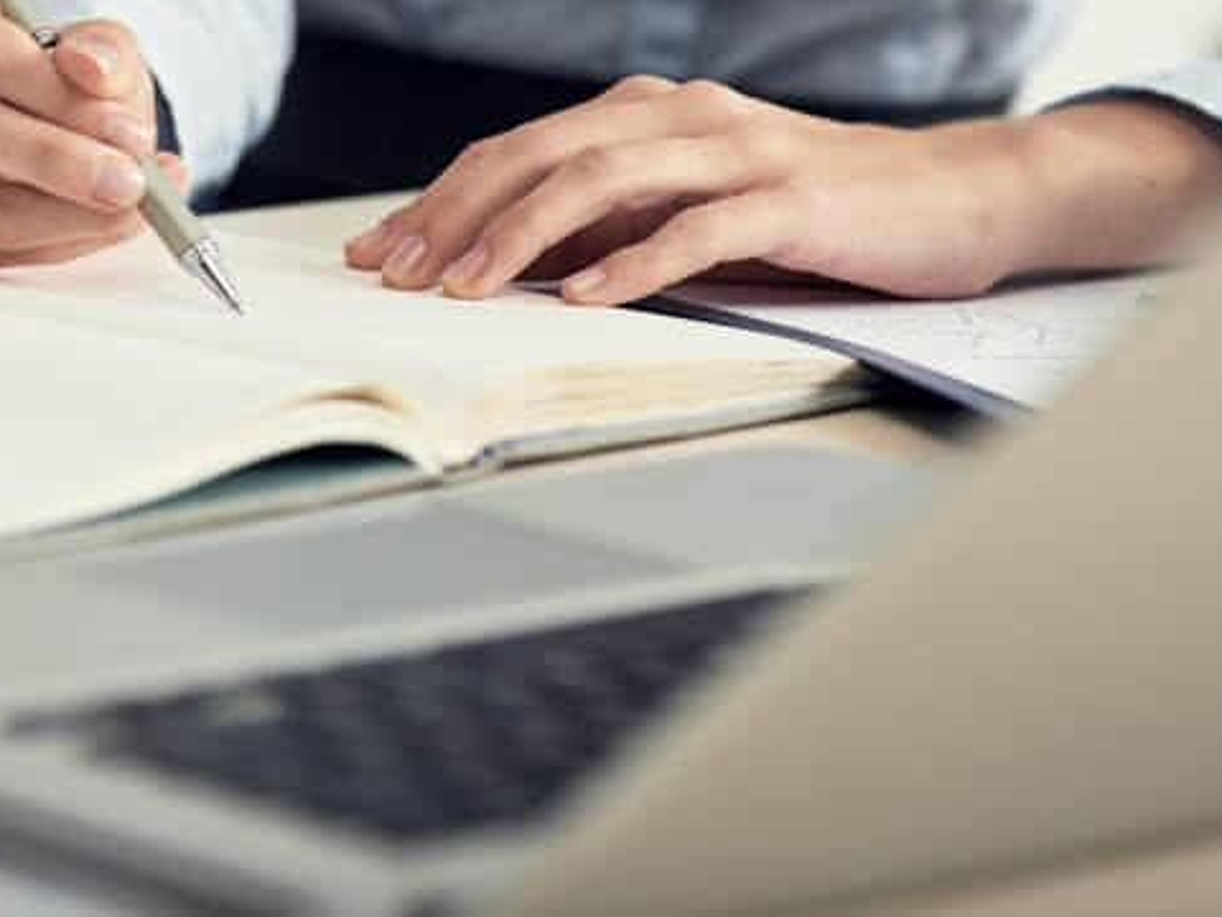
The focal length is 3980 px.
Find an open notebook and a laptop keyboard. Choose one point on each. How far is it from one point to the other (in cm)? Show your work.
Open notebook: pixel (136, 388), depth ~ 89.1 cm
Laptop keyboard: pixel (418, 722), depth ~ 68.0 cm
Difference in the image plane ~ 6.2 cm
Depth difference = 89.1 - 68.0 = 21.1 cm
Distance = sqrt(difference in the image plane**2 + depth difference**2) = sqrt(6.2**2 + 21.1**2) = 22.0 cm
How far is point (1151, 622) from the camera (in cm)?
64.8
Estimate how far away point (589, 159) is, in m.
1.043
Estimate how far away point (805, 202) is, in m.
1.043
